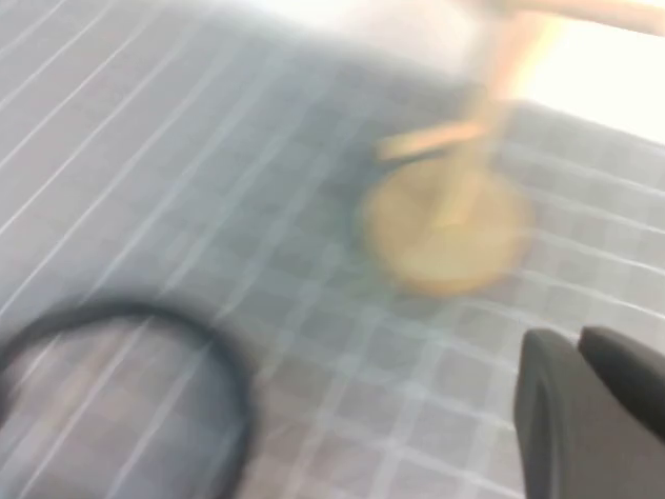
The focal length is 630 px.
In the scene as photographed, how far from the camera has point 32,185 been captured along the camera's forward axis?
19.97 inches

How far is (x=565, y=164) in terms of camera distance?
1.799 feet

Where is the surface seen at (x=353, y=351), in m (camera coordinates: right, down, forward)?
(0.014, 0.069, 0.429)

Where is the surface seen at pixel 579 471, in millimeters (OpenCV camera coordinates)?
(27, 24, 70)

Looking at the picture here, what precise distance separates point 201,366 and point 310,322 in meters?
0.079

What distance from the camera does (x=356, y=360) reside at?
42.5 centimetres

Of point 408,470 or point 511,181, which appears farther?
point 511,181

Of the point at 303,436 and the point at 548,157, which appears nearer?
the point at 303,436

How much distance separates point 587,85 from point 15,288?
47.6cm

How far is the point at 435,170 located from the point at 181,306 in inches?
9.44

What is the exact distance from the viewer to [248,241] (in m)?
0.483

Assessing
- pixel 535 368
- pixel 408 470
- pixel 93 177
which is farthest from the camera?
pixel 93 177

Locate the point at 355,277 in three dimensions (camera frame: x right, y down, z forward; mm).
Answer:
(17, 21, 467)

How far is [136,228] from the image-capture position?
484 mm

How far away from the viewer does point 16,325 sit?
0.431 m

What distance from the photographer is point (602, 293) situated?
47.1 cm

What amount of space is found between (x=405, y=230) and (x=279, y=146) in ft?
0.457

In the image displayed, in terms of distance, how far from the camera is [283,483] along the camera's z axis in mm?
365

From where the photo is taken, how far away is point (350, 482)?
36.8cm

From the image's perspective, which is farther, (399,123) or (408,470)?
(399,123)

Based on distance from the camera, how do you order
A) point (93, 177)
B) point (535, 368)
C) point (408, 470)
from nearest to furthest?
point (535, 368), point (408, 470), point (93, 177)

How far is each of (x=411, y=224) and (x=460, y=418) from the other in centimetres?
16.1

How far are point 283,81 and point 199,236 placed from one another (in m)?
0.201
